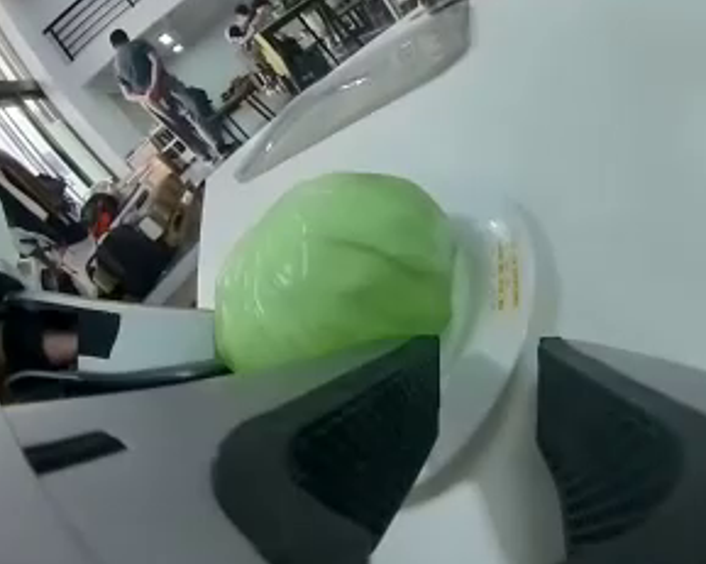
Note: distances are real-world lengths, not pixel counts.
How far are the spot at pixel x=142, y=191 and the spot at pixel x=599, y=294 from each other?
329.0 cm
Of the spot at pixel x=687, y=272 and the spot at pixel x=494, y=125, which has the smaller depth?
the spot at pixel x=687, y=272
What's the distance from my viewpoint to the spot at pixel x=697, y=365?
7.5 cm
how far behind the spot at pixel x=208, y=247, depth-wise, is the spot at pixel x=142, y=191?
242.1 cm
